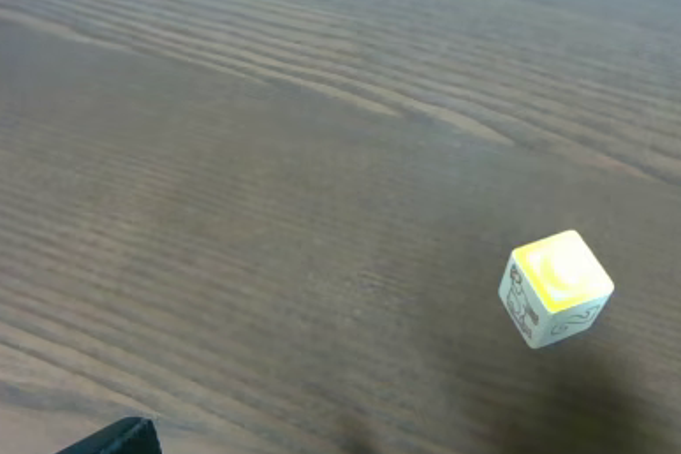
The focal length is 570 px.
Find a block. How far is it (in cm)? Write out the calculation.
Position in the image: (556, 285)
Opposite edges: (507, 310), (600, 264)
Apparent size = sqrt((600 - 507)**2 + (310 - 264)**2) = 104 px
Real size ~ 4.0 cm
Distance = focal length * real size / apparent size = 570 * 4.0 / 104 = 21.9 cm
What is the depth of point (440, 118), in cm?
30.0
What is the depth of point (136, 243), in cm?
24.0
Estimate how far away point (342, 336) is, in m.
0.222
